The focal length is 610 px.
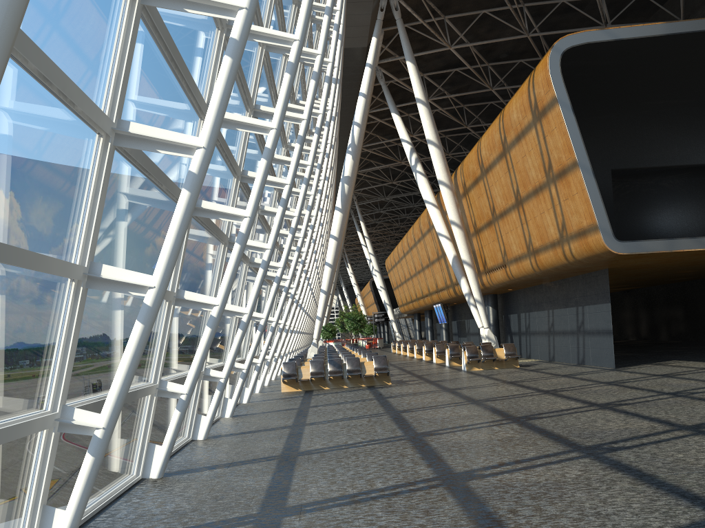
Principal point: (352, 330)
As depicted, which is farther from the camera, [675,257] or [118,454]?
[675,257]

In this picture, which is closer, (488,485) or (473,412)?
(488,485)

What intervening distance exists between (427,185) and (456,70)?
1266cm

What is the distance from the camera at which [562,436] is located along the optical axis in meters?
8.19

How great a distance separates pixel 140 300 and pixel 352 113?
100ft

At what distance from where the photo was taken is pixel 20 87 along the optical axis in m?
3.42

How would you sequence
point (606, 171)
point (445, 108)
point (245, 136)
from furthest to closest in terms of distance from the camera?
point (445, 108), point (606, 171), point (245, 136)

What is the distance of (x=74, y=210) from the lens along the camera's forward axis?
438 centimetres

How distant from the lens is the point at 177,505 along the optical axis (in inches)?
234

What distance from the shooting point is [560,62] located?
1460cm

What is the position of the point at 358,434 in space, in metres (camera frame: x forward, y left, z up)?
(9.41, -0.09, -1.63)

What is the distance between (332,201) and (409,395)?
19.2 metres

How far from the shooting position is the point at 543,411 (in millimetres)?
10555

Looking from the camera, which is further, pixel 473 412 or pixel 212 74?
pixel 473 412

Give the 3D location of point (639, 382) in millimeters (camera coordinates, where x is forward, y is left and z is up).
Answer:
(14063, -6644, -1225)

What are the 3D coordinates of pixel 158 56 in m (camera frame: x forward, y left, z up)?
(5.47, 1.75, 2.47)

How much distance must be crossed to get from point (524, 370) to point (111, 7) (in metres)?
17.4

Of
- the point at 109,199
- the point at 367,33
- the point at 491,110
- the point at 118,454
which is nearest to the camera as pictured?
the point at 109,199

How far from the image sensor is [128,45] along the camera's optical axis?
4.61 meters

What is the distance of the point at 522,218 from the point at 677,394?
9.01 meters

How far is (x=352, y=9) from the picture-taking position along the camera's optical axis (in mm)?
23343

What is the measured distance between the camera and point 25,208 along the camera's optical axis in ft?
12.2

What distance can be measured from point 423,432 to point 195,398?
3.75 m
